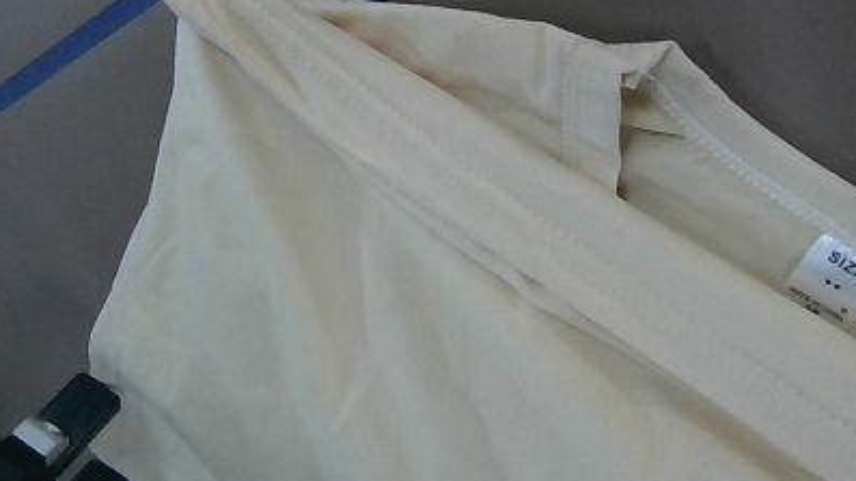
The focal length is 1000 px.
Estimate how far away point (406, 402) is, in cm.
34.5
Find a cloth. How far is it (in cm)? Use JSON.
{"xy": [462, 354], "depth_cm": 32.9}
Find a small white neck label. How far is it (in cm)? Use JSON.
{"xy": [837, 279], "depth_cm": 27.3}
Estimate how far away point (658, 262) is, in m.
0.287
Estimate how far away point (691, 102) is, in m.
0.279
